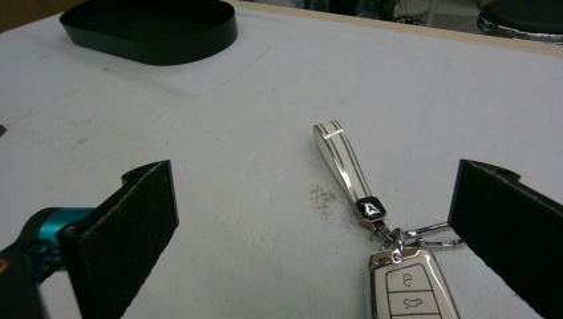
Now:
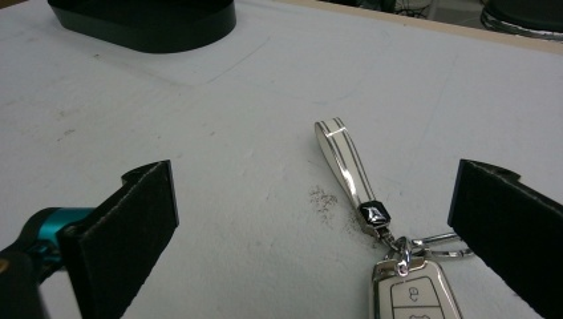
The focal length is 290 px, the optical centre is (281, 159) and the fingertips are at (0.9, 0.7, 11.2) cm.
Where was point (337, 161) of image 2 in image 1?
[335, 161]
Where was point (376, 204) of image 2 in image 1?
[372, 199]
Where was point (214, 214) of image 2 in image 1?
[220, 213]
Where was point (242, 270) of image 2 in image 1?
[247, 264]
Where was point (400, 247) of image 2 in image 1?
[395, 238]
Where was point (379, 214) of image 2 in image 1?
[375, 209]
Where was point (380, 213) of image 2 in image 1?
[376, 208]
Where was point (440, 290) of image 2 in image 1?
[431, 275]
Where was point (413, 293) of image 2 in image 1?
[407, 278]
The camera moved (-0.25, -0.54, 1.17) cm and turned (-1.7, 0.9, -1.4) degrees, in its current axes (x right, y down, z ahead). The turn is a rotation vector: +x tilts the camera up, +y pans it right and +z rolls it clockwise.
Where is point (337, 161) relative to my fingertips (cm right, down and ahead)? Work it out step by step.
In image 1: (335, 161)
Lens distortion: small
Corrected for the turn = (335, 161) rotated by (1.7, -0.9, 1.4) degrees = (330, 154)
Disparity in x = 330 - 337 = -7 px, too small to triangulate
Depth by eye ≈ 19.3 cm
Right of the camera = (x - centre x) · depth / focal length = (337 - 281) · 19.3 / 290 = 3.7 cm
Down from the camera = (y - centre y) · depth / focal length = (161 - 159) · 19.3 / 290 = 0.1 cm
Offset = (right, down, depth) - fingertips = (3.7, 0.1, 19.3) - (0.9, 0.7, 11.2) = (2.8, -0.6, 8.1) cm
Would closing now pinch that exact spot? no
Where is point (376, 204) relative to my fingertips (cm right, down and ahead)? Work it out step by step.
In image 1: (372, 199)
Lens distortion: small
Corrected for the turn = (372, 199) rotated by (1.7, -0.9, 1.4) degrees = (366, 192)
Disparity in y = 192 - 204 = -12 px
Pixels from centre = 192 - 159 = 33 px
Depth = (focal length · move down - pixels from centre · move ahead) / disparity = (290 · (-0.54) - 33 · 1.17) / (-12) = (-156.6 - 38.61) / (-12) = -195.21 / (-12) = 16.3 cm
Right of the camera = (x - centre x) · depth / focal length = (376 - 281) · 16.3 / 290 = 5.3 cm
Down from the camera = (y - centre y) · depth / focal length = (204 - 159) · 16.3 / 290 = 2.5 cm
Offset = (right, down, depth) - fingertips = (5.3, 2.5, 16.3) - (0.9, 0.7, 11.2) = (4.4, 1.8, 5.1) cm
Would closing now pinch that exact spot? no
